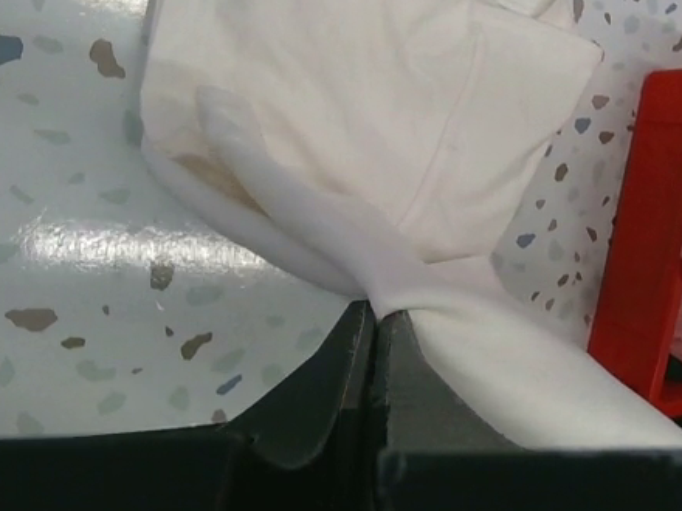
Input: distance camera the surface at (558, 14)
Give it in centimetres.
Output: 41.2 cm
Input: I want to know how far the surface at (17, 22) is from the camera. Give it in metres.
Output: 0.273 m
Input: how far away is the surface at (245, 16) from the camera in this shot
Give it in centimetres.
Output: 31.6 cm
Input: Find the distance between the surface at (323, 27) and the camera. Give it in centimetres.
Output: 33.6 cm
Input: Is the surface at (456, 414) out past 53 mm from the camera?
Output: yes
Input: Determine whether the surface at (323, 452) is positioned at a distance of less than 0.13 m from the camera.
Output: yes
